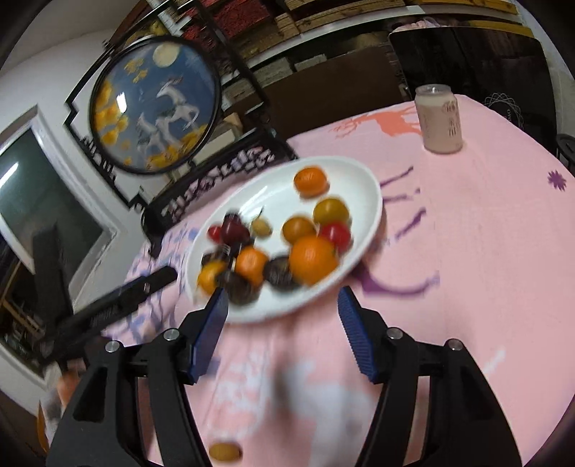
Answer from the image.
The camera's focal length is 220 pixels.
I want to know how far the surface at (x=111, y=245) is from the camera.
A. 176.3 in B. 40.1 in C. 369.7 in D. 84.1 in
B. 40.1 in
Work out how far the surface at (x=467, y=303) is from the camera's viewpoint.
A. 3.0 in B. 4.6 in
B. 4.6 in
How far is the surface at (x=343, y=125) to the surface at (x=111, y=245)?
A. 52.6 in B. 96.8 in
A. 52.6 in
How far does the camera sit from the surface at (x=209, y=335)?
A. 5.0 in B. 3.4 in
B. 3.4 in
So how far away from us is the surface at (x=343, y=125) in this picture?
A. 37.8 in B. 17.4 in C. 82.1 in D. 8.0 in
B. 17.4 in
the surface at (x=383, y=342) further than 4.3 in from cam
A. Yes B. No
B. No
